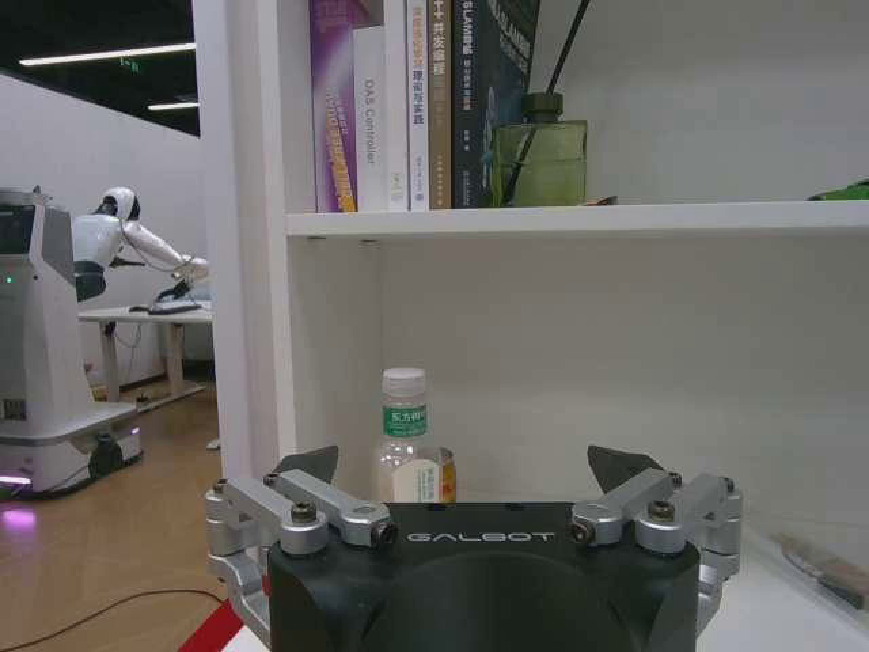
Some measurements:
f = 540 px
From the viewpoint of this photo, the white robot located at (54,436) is two hundred thirty-two centimetres away.
